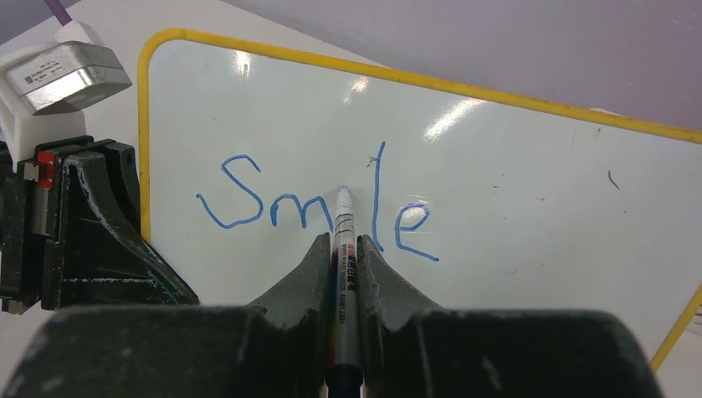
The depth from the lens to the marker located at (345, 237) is 13.8 cm.
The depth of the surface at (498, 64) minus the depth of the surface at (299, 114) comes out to 31.2 cm.
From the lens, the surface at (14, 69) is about 17.9 cm away.
